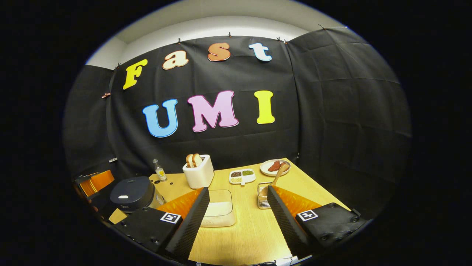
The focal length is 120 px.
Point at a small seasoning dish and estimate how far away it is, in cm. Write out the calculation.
Position in the image: (241, 176)
Edge pixels: (229, 179), (255, 176)
Size in pixels = sqrt((255 - 229)^2 + (179 - 176)^2) = 26 px
Actual size: about 15.8 cm
Distance from the camera = focal length * actual size / size in pixels = 120 * 15.8 / 26 = 72.9 cm
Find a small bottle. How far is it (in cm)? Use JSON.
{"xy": [159, 170], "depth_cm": 65.4}
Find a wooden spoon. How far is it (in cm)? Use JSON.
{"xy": [284, 167], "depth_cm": 43.6}
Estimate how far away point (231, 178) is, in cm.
69.1
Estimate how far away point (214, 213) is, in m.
0.386
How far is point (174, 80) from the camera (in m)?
0.734
